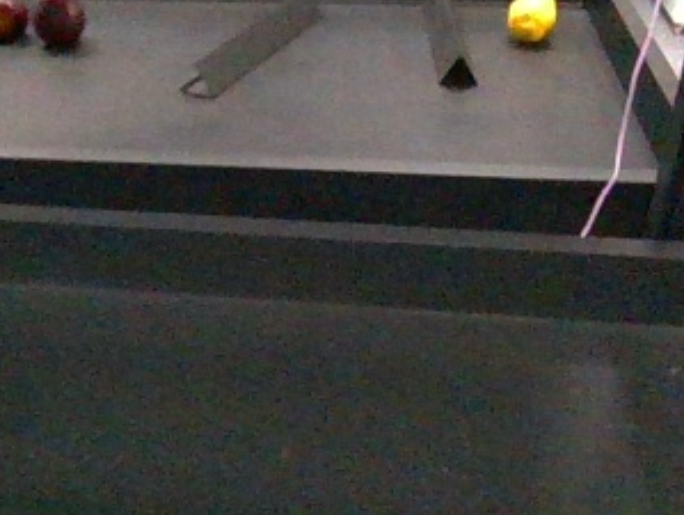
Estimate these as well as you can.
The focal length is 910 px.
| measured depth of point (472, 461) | 666mm |
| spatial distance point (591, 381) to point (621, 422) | 48mm |
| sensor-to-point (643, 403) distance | 722mm |
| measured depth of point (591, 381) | 743mm |
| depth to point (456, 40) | 1227mm |
